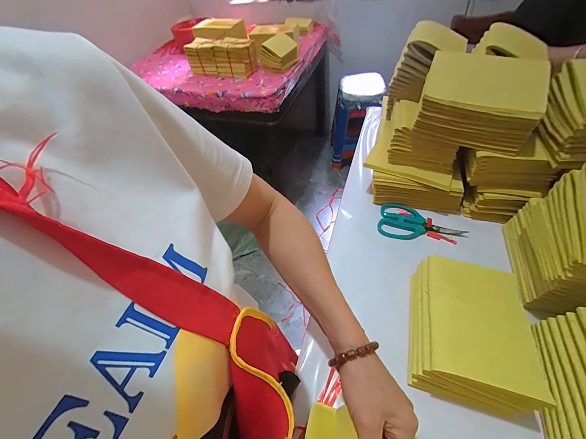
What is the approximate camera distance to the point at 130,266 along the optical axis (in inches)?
5.02

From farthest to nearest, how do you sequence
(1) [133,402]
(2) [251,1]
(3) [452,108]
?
(2) [251,1] > (3) [452,108] > (1) [133,402]

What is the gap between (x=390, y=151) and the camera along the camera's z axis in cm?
50.4

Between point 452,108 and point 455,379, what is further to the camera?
point 452,108

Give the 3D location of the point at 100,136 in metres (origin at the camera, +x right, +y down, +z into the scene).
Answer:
(-0.114, -0.050, 0.154)

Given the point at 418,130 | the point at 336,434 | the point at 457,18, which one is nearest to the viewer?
the point at 336,434

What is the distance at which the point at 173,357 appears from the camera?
135mm

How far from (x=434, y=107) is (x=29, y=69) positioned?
0.461 metres

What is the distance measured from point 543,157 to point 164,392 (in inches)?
22.01

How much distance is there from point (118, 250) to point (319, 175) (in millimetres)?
1971

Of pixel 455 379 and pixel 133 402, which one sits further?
pixel 455 379

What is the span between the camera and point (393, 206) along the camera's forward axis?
533mm

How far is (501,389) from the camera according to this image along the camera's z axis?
264 millimetres

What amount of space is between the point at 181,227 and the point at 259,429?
0.156 metres

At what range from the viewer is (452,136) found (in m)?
0.433

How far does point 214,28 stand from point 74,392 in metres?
1.603

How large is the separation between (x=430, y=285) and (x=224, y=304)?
314 millimetres

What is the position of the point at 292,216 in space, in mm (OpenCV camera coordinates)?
(-1, -3, 320)

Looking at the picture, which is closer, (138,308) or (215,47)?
(138,308)

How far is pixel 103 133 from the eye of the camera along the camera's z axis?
0.510ft

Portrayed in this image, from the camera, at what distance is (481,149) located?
1.405ft

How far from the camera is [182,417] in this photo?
131mm

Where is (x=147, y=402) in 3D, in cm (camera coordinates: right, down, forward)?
(-6.9, 8.6, 12.2)
